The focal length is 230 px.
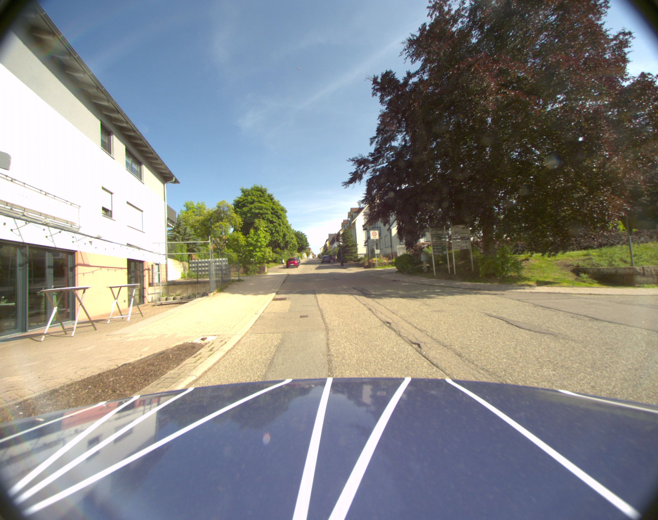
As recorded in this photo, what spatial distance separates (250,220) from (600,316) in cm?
2826

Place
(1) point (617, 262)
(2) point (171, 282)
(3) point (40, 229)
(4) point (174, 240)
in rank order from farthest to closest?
1. (4) point (174, 240)
2. (2) point (171, 282)
3. (1) point (617, 262)
4. (3) point (40, 229)

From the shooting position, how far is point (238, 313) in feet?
23.3

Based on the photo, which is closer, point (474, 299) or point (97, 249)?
point (474, 299)

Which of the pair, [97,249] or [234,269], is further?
[234,269]

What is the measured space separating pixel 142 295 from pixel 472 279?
58.1 feet

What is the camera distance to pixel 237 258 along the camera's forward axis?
25.1 m

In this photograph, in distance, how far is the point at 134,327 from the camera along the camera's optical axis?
22.0ft

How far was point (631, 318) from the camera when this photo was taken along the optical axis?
5.34 metres

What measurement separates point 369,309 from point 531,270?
9.97m

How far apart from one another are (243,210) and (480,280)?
25608 millimetres

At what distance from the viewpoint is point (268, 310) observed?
7.31 metres

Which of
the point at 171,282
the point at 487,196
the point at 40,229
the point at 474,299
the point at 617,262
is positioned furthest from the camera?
the point at 171,282

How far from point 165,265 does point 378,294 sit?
49.1ft

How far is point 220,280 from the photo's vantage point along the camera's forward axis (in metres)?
11.9

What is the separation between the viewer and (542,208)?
377 inches

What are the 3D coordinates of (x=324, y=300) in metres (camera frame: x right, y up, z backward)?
(-0.24, -1.43, -8.80)

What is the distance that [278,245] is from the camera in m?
36.3

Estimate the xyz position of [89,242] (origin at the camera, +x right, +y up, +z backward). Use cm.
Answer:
(-907, 76, -870)

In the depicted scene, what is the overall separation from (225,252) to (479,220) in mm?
22563

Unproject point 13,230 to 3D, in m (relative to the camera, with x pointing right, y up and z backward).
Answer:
(-7.09, 0.72, -5.18)

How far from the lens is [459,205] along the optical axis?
38.0 feet

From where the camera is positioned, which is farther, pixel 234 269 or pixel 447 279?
pixel 234 269
